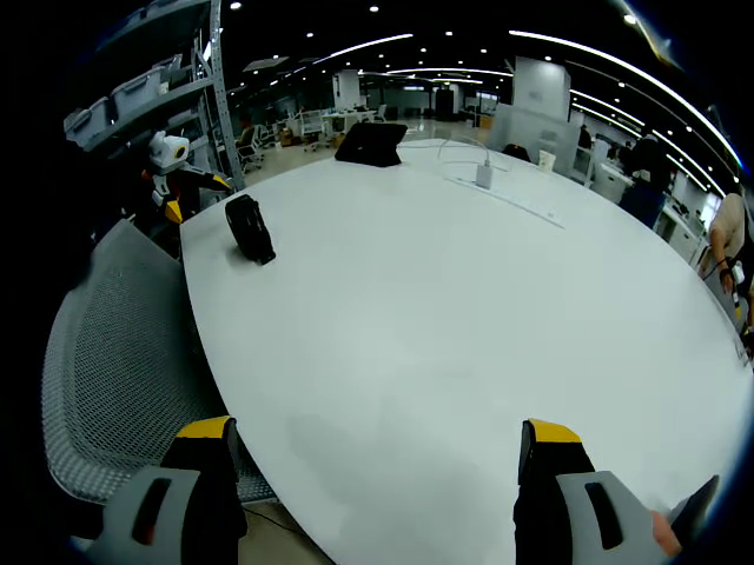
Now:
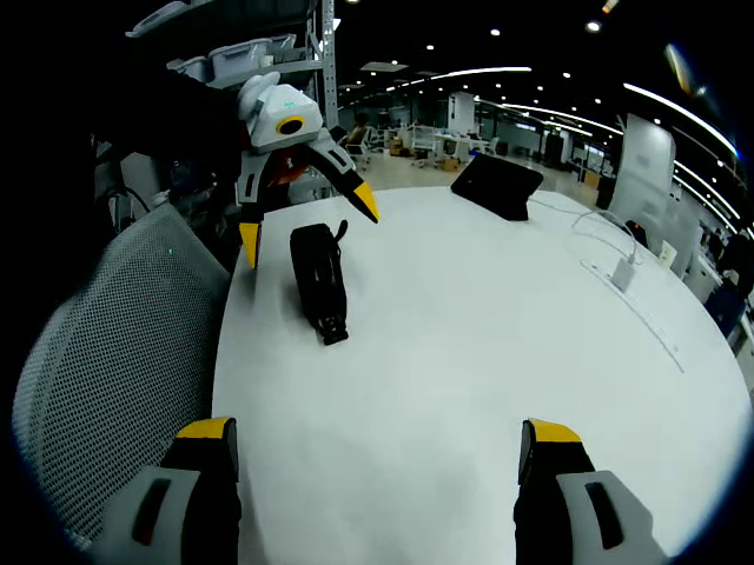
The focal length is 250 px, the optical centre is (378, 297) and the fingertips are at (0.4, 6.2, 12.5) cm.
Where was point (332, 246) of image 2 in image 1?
[257, 205]
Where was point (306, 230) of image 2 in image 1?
[236, 200]
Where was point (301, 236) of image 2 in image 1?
[233, 203]
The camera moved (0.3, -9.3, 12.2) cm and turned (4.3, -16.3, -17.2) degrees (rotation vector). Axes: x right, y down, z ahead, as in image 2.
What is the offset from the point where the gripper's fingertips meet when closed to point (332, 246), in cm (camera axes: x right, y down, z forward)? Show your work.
Same point in image 1: (257, 205)
Lens distortion: too large to triangulate
Estimated depth ~ 23.7 cm
Right of the camera ~ -4.5 cm
Down from the camera ~ -5.0 cm
Offset = (right, down, depth) - fingertips = (-4.5, -5.0, 23.7) - (0.4, 6.2, 12.5) = (-4.9, -11.2, 11.2) cm
If I closed now, would that point be between the fingertips? no
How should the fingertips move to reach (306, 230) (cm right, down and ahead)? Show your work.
Same point in image 1: (236, 200)
Lens distortion: too large to triangulate
Estimated depth ~ 24.9 cm
Right of the camera ~ -7.6 cm
Down from the camera ~ -7.1 cm
Offset = (right, down, depth) - fingertips = (-7.6, -7.1, 24.9) - (0.4, 6.2, 12.5) = (-8.0, -13.3, 12.4) cm
If I closed now, would that point be between the fingertips? no
